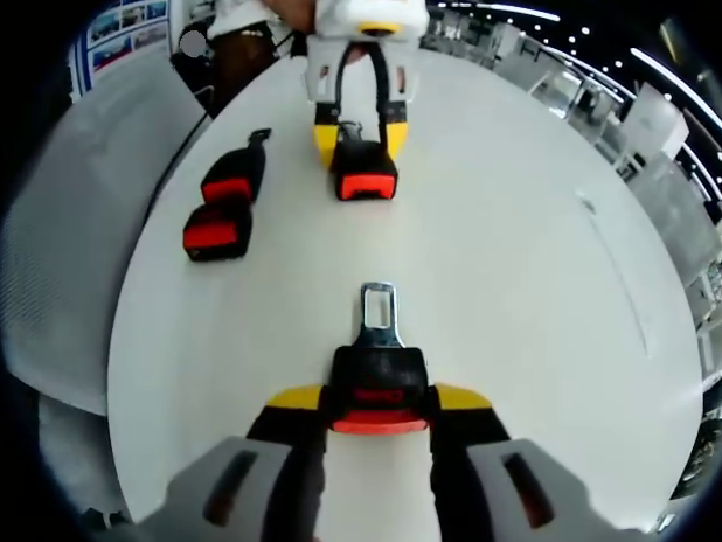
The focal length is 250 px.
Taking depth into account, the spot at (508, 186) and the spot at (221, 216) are 30.2 cm apart.
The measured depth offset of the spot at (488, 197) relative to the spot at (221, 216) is 7.8 cm.
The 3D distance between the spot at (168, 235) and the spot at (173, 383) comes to 13.6 cm.
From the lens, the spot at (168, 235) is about 17.9 cm away.
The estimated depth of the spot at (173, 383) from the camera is 11.8 cm.
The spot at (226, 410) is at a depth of 11.6 cm.
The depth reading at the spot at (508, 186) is 25.0 cm.
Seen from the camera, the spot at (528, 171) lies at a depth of 28.4 cm.
